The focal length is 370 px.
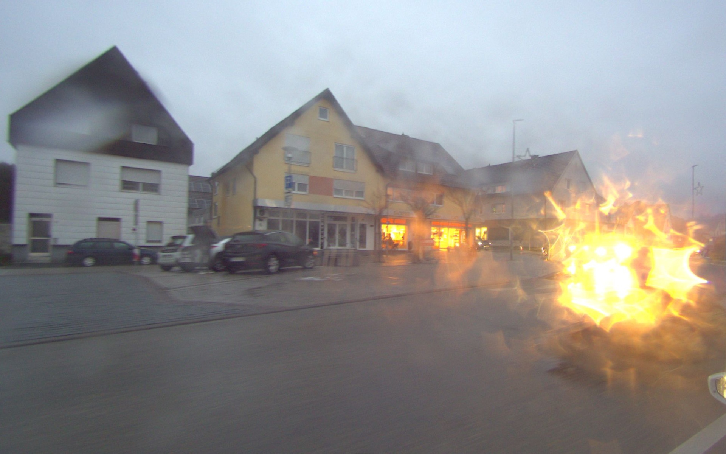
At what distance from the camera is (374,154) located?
31.4 meters

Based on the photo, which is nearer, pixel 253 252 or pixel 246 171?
pixel 253 252

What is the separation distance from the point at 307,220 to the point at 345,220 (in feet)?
12.4

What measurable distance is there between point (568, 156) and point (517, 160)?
99.5ft

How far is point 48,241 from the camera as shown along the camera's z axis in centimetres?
2133

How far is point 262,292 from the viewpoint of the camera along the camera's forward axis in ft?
26.1

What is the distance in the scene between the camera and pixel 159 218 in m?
24.4

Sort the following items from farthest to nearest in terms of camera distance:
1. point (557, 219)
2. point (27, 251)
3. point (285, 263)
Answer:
point (557, 219), point (27, 251), point (285, 263)

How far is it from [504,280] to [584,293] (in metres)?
2.49

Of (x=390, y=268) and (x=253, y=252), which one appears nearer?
(x=253, y=252)

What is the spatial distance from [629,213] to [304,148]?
6246cm

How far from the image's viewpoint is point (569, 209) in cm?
4858

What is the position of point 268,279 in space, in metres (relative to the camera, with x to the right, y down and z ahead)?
(-2.61, 1.29, 10.00)

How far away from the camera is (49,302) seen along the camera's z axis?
250 inches

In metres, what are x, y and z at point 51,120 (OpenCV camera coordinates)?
(-17.85, -5.98, 21.19)

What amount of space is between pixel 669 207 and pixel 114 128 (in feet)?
89.1

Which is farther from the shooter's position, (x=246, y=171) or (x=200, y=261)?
(x=246, y=171)

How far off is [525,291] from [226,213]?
2847 centimetres

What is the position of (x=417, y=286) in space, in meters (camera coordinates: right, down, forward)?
(1.32, 1.38, 9.46)

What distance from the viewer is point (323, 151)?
29505 millimetres

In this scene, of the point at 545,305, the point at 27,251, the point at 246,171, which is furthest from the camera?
the point at 246,171

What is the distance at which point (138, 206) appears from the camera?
2363 centimetres

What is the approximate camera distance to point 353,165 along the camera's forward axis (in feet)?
102
